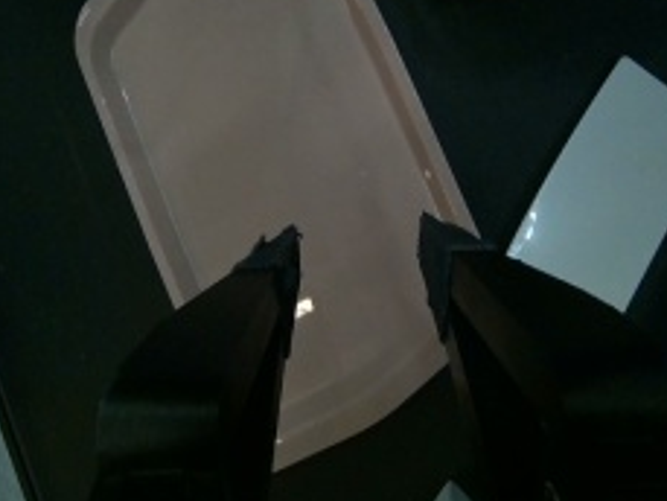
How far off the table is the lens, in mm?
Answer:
approx. 226 millimeters
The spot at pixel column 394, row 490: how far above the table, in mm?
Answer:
approx. 0 millimeters
